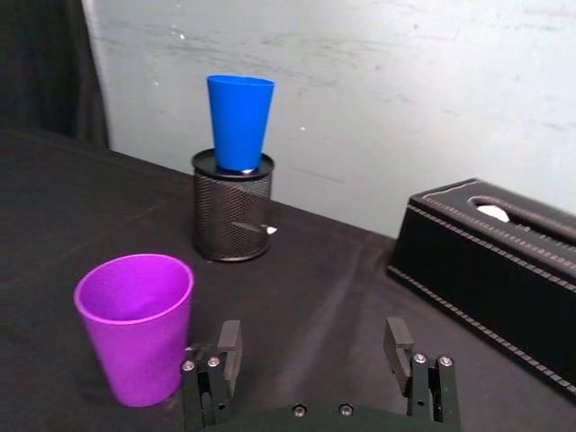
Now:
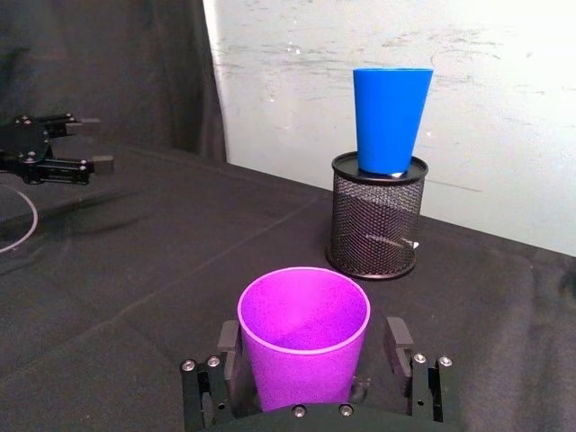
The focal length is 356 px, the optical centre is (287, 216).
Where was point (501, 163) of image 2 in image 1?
[359, 158]
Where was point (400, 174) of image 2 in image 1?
[250, 170]
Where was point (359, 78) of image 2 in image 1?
[212, 86]
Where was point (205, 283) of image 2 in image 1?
[67, 271]
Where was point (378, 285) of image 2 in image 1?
[234, 267]
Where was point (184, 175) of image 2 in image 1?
[52, 159]
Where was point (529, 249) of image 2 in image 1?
[363, 233]
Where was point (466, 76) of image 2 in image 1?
[331, 80]
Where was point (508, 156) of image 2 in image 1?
[364, 152]
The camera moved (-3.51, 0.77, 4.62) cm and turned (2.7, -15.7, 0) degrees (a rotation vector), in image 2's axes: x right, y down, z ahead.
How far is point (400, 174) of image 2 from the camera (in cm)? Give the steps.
Match in image 1: (250, 170)
Lens distortion: small
With the camera's turn undone = (250, 170) rotated by (-2.7, 15.7, 0) degrees = (348, 187)
Disparity in x = 348 − 400 = -52 px
Pixels from centre = 348 − 287 = 61 px
Depth = (focal length × move right − pixels from centre × move ahead) ÷ disparity = (356 × (-3.51) − 61 × 4.62) ÷ (-52) = (-1249.56 − 281.82) ÷ (-52) = -1531.38 ÷ (-52) = 29.4 cm
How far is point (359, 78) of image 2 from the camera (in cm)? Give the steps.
Match in image 1: (212, 86)
Lens distortion: small
With the camera's turn undone = (212, 86) rotated by (-2.7, 15.7, 0) degrees = (311, 107)
Disparity in x = 311 − 359 = -48 px
Pixels from centre = 311 − 287 = 24 px
Depth = (focal length × move right − pixels from centre × move ahead) ÷ disparity = (356 × (-3.51) − 24 × 4.62) ÷ (-48) = (-1249.56 − 110.88) ÷ (-48) = -1360.44 ÷ (-48) = 28.3 cm
